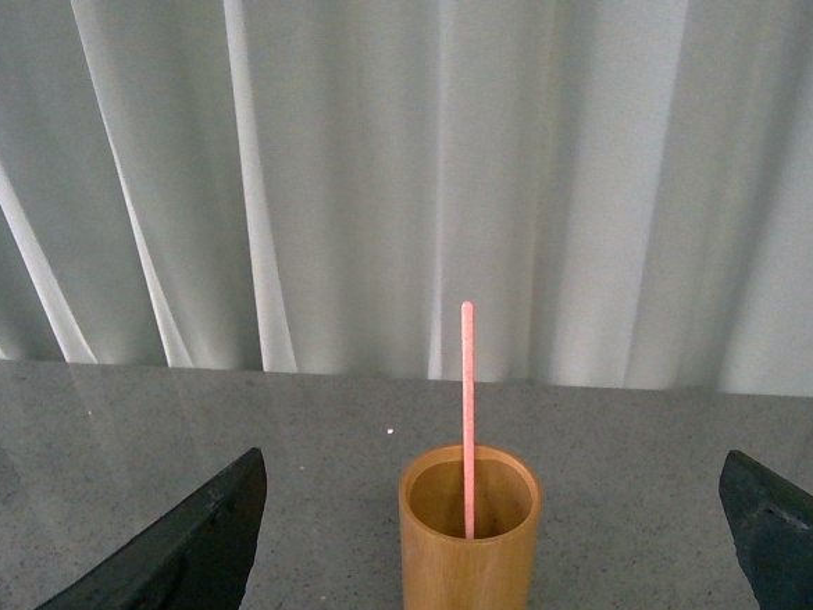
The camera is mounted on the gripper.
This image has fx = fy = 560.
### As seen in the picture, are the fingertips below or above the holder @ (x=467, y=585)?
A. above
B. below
A

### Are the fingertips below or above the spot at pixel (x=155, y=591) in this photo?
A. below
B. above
B

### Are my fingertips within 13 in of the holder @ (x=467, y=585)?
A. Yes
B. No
A

